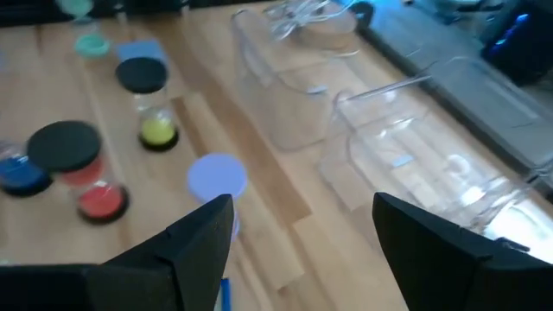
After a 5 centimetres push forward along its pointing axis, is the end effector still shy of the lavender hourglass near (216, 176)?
yes
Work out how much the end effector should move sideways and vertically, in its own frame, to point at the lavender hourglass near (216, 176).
left: 6.1 centimetres / down: 3.4 centimetres
